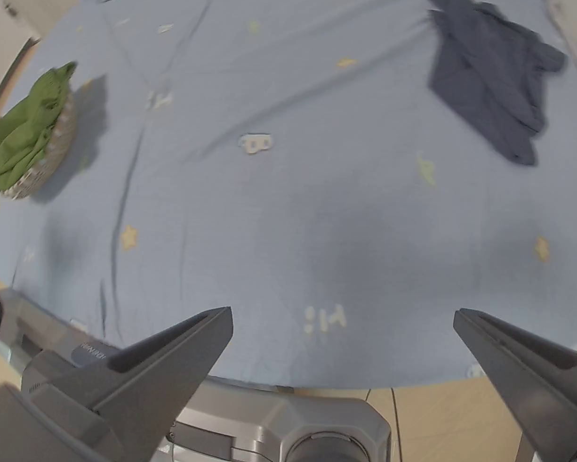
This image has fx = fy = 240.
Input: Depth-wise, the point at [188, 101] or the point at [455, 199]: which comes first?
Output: the point at [455, 199]
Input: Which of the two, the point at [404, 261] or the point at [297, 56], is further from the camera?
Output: the point at [297, 56]
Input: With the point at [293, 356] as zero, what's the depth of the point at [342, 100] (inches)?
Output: 1.7 in
